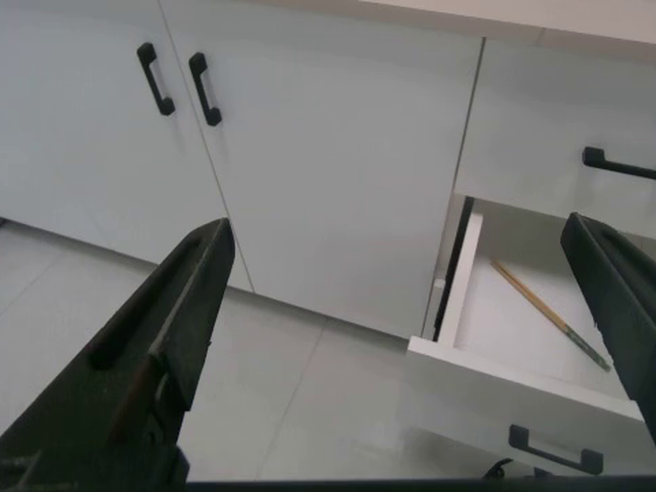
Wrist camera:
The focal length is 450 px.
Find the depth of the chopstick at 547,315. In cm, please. 68.2 cm
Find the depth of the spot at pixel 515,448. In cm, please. 55.2 cm
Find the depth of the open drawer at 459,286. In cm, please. 56.2 cm
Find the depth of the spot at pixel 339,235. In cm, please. 78.2 cm
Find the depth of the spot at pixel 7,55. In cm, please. 75.0 cm
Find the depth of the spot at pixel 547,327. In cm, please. 67.1 cm
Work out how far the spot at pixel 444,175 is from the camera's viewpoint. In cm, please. 60.4 cm
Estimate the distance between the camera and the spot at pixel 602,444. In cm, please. 46.9 cm
